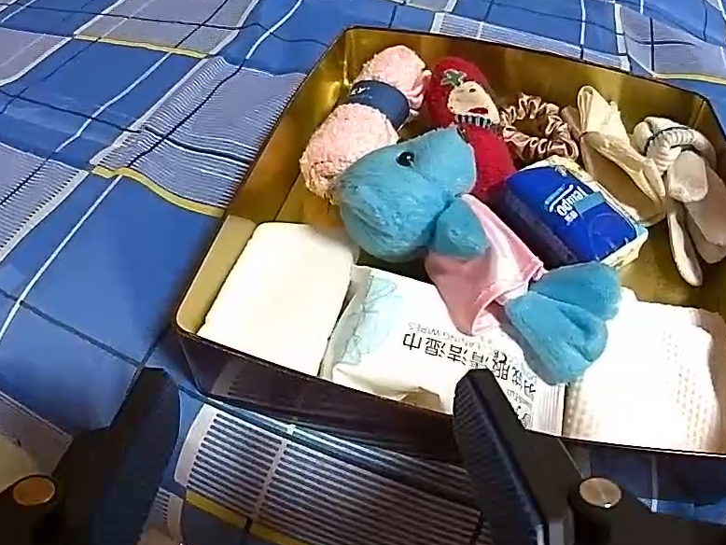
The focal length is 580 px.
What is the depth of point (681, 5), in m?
0.573
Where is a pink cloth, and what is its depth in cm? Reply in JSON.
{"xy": [480, 282], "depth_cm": 24.1}
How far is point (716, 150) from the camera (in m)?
0.307
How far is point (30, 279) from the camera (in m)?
0.309
